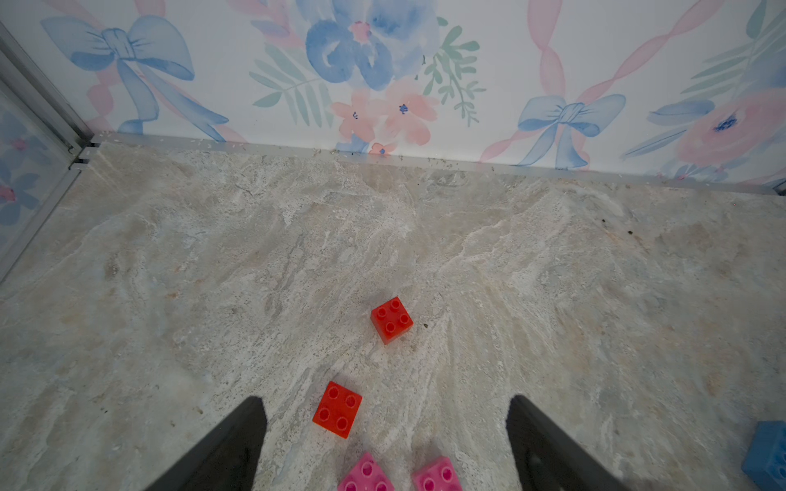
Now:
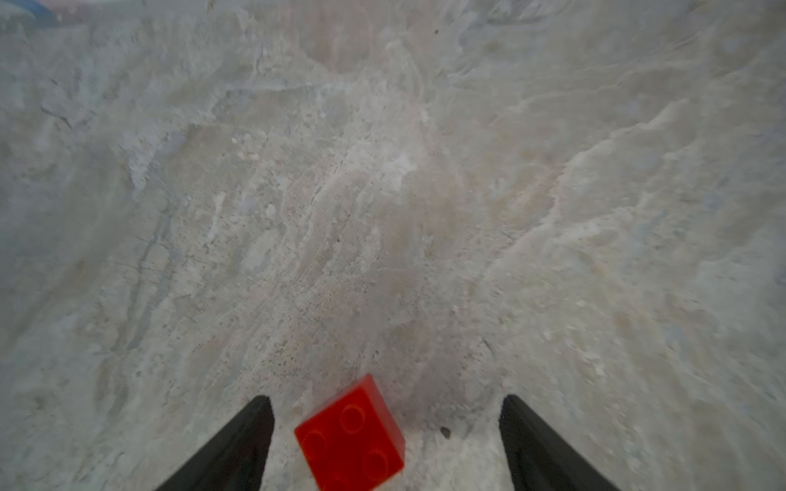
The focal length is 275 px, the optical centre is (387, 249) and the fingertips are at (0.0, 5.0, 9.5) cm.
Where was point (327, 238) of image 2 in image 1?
[375, 252]
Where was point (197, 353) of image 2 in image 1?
[317, 293]
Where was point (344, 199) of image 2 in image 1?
[382, 238]
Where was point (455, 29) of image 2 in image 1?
[425, 184]
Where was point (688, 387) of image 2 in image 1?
[510, 312]
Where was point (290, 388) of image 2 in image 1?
[360, 307]
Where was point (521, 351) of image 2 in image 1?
[453, 297]
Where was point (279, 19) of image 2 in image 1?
[353, 168]
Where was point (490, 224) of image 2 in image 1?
[440, 253]
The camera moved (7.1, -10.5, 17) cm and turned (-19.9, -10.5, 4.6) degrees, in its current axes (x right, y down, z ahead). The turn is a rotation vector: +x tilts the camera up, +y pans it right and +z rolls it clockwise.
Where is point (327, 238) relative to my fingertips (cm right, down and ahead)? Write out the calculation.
Match in image 1: (375, 252)
Lens distortion: small
Without the rotation = (375, 252) rotated by (19.9, 10.5, -4.6) degrees = (423, 151)
Parallax in x = 423 - 327 = 96 px
Pixels from centre = 423 - 387 = 36 px
Depth = (focal length × move right - pixels from centre × move ahead) / parallax = (275 × 7.1 - 36 × 17) / 96 = (1952.5 - 612) / 96 = 1340.5 / 96 = 14.0 cm
Right of the camera = (x - centre x) × depth / focal length = (327 - 387) × 14.0 / 275 = -3.1 cm
Down from the camera = (y - centre y) × depth / focal length = (238 - 249) × 14.0 / 275 = -0.6 cm
Offset = (right, down, depth) - fingertips = (-3.1, -0.6, 14.0) - (0.0, 5.0, 9.5) = (-3.1, -5.6, 4.5) cm
Would the fingertips close on that exact spot? no
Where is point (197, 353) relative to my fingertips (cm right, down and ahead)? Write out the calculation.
Match in image 1: (317, 293)
Lens distortion: small
Without the rotation = (317, 293) rotated by (19.9, 10.5, -4.6) degrees = (369, 200)
Parallax in x = 369 - 197 = 172 px
Pixels from centre = 369 - 387 = -18 px
Depth = (focal length × move right - pixels from centre × move ahead) / parallax = (275 × 7.1 - (-18) × 17) / 172 = (1952.5 - (-306)) / 172 = 2258.5 / 172 = 13.1 cm
Right of the camera ≈ -9.0 cm
Down from the camera ≈ 4.6 cm
Offset = (right, down, depth) - fingertips = (-9.0, 4.6, 13.1) - (0.0, 5.0, 9.5) = (-9.0, -0.4, 3.6) cm
Would the fingertips close on that exact spot? no
